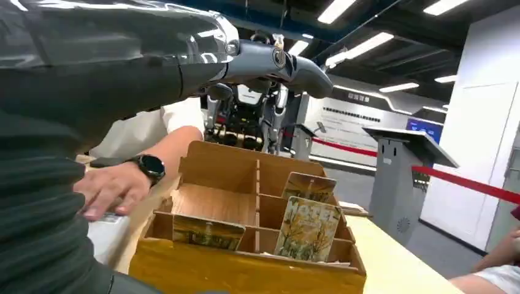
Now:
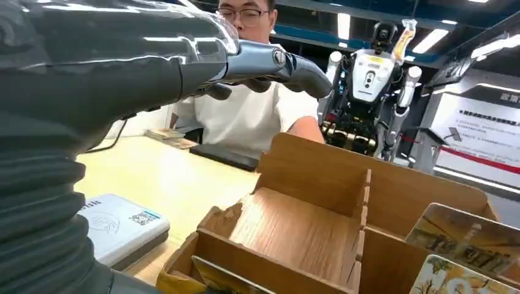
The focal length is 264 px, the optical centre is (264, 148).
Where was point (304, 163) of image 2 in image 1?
[214, 161]
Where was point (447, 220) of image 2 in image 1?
[300, 180]
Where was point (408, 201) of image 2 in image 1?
[282, 177]
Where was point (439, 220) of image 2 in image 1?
[296, 181]
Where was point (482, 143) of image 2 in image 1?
[340, 133]
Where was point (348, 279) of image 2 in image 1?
[253, 222]
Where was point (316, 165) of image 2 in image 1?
[222, 161]
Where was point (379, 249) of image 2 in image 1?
[268, 205]
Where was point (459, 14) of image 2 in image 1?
[314, 30]
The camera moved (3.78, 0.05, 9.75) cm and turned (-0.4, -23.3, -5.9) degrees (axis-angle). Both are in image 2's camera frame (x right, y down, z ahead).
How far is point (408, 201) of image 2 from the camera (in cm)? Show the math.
Match in image 1: (282, 177)
Lens distortion: small
Corrected for the turn = (282, 177) rotated by (0.4, 23.3, 5.9) degrees = (396, 186)
Shift in y = 186 - 201 = -15 px
Pixels from centre = 186 - 148 = 38 px
Depth = (focal length · move down - pixels from centre · move ahead) / shift = (264 · 0.05 - 38 · 9.75) / (-15) = (13.2 - 370.5) / (-15) = -357.3 / (-15) = 23.8 cm
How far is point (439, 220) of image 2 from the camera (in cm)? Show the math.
Match in image 1: (296, 181)
Lens distortion: small
Corrected for the turn = (296, 181) rotated by (0.4, 23.3, 5.9) degrees = (413, 193)
Shift in y = 193 - 220 = -27 px
Pixels from centre = 193 - 148 = 45 px
Depth = (focal length · move down - pixels from centre · move ahead) / shift = (264 · 0.05 - 45 · 9.75) / (-27) = (13.2 - 438.75) / (-27) = -425.55 / (-27) = 15.8 cm
